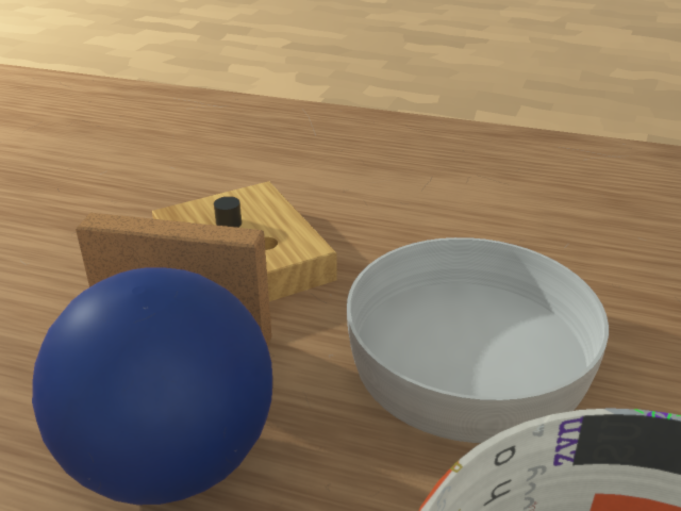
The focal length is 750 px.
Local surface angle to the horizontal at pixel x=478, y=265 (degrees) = 82
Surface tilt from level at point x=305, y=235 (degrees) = 0
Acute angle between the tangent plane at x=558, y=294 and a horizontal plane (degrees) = 82
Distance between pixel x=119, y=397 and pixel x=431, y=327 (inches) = 5.3
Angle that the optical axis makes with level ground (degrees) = 34
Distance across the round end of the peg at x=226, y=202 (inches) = 0.4
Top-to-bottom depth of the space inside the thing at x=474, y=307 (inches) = 0.8
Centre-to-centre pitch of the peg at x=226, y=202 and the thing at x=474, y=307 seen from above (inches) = 4.6
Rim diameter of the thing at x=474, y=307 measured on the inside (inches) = 3.4
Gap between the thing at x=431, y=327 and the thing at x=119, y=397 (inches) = 1.3
